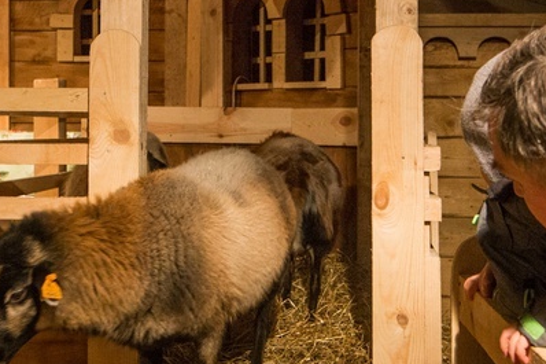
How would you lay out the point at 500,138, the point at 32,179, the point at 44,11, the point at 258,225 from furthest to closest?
the point at 44,11, the point at 32,179, the point at 258,225, the point at 500,138

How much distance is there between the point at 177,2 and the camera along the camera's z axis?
728cm

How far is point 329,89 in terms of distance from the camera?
6.60 metres

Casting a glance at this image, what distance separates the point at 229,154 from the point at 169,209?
879mm

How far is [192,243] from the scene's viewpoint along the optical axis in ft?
11.3

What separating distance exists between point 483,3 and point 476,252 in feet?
17.1

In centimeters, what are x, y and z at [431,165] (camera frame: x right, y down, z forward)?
(78, -8, 386)

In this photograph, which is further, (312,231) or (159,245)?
(312,231)

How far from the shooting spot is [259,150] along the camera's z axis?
5219 millimetres

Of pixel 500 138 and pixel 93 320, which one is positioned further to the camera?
pixel 93 320

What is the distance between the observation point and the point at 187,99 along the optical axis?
22.8 feet

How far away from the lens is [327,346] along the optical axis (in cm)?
452

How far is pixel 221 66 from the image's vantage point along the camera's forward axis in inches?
273

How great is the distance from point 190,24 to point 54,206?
3.72 metres

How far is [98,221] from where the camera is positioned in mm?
3273

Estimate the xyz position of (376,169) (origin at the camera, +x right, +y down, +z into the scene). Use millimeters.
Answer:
(495, -58, 3741)

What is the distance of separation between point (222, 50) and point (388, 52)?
3443mm

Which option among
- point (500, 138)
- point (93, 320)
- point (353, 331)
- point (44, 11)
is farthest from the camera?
point (44, 11)

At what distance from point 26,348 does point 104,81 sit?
137cm

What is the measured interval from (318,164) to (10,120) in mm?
4301

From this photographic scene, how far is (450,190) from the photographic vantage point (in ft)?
19.6

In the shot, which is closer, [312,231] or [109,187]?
[109,187]

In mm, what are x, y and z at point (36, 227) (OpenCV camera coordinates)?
(-980, 187, 3138)
